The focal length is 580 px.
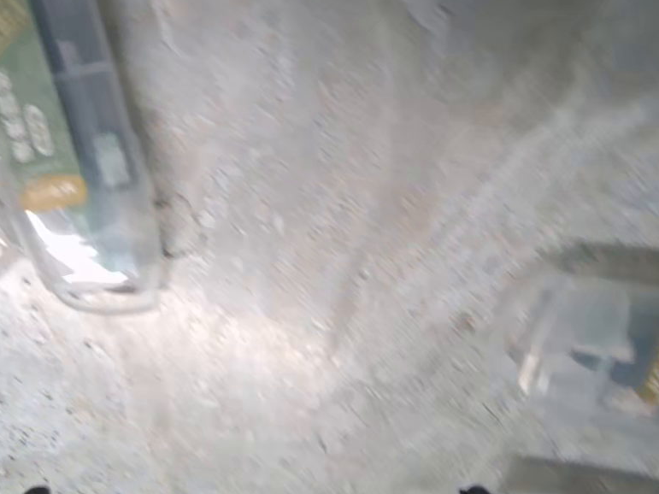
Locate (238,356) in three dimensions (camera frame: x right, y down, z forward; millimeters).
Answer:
(-33, 35, 202)

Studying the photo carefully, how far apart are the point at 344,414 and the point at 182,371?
0.06 m

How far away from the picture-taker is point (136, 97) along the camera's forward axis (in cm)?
17.0

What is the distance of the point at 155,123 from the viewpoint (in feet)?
0.57

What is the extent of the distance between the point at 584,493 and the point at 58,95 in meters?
0.22

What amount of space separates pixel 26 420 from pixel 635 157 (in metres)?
0.22

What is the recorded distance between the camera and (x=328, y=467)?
0.22 metres

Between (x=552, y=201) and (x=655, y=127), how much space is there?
0.03m

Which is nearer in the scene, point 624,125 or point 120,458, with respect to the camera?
point 624,125

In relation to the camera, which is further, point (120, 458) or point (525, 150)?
point (120, 458)

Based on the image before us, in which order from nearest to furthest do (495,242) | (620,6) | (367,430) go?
(620,6) < (495,242) < (367,430)

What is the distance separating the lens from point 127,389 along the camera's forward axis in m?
0.21

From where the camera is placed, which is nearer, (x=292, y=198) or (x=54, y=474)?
(x=292, y=198)

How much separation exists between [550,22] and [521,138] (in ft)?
0.10

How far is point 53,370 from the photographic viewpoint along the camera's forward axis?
0.666 feet

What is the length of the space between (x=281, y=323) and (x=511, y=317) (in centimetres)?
7.4

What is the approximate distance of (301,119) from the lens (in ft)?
0.57

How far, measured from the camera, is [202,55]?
16.7cm

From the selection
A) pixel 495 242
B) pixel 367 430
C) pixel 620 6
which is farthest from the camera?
pixel 367 430

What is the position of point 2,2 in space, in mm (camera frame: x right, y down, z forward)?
(-100, -70, 157)

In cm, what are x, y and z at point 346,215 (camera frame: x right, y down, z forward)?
(0.4, -1.0, 18.7)

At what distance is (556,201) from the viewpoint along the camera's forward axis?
188 millimetres

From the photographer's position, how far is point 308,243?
0.19 metres
